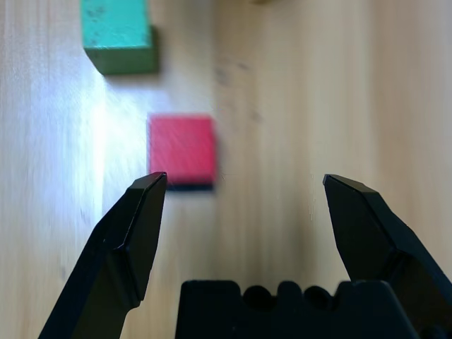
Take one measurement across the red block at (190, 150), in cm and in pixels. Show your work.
True size ≈ 3.9 cm
Opposite edges: (150, 150), (215, 150)
Size in the image = 215 - 150 = 65 px
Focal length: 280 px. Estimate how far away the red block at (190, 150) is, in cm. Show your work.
Depth = focal length · true size / size in the image = 280 · 3.9 / 65 = 16.8 cm
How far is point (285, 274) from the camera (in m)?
0.207
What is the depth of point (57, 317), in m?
0.060
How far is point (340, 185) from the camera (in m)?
0.115
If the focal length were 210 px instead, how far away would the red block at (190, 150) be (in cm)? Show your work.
Depth = focal length · true size / size in the image = 210 · 3.9 / 65 = 12.6 cm
